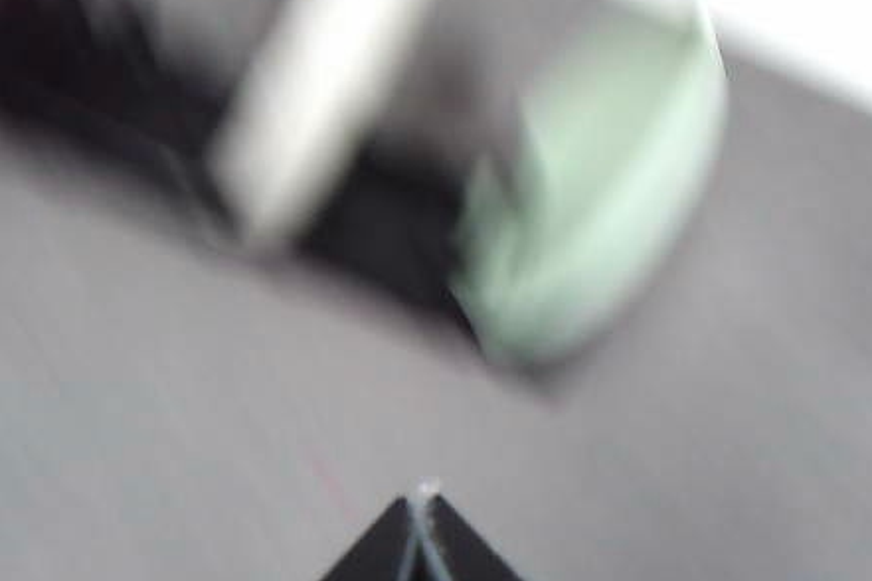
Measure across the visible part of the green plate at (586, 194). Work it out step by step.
True span ≈ 21.9 cm
Edges: (482, 350), (702, 10)
Span in the image = √((702 - 482)² + (350 - 10)²) = 405 px
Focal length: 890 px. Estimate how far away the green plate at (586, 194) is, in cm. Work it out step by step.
Depth = focal length · true span / span in the image = 890 · 21.9 / 405 = 48.1 cm
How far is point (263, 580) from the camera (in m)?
0.442
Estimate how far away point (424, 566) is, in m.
0.110
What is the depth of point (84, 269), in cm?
50.1
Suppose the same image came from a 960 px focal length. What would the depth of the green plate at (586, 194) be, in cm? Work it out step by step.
Depth = focal length · true span / span in the image = 960 · 21.9 / 405 = 51.9 cm
